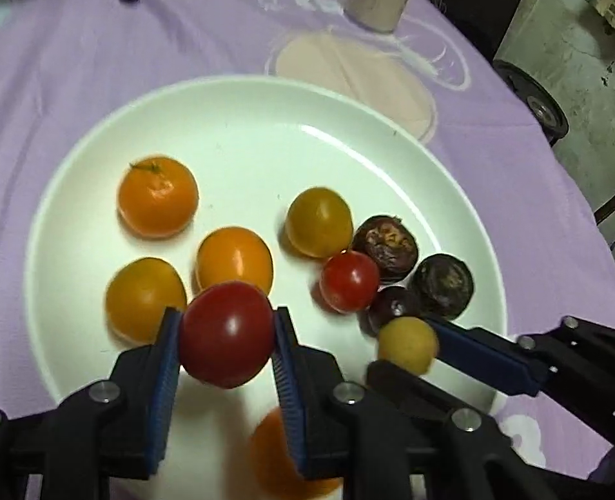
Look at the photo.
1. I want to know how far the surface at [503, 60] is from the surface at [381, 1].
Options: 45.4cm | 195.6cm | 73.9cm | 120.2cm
120.2cm
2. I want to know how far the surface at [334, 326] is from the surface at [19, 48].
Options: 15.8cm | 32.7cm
32.7cm
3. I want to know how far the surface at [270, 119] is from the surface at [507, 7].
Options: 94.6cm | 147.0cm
147.0cm
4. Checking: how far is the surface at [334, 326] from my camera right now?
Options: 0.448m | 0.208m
0.208m
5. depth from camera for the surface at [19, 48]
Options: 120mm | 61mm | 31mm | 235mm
235mm
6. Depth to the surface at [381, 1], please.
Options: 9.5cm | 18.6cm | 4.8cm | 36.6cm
36.6cm
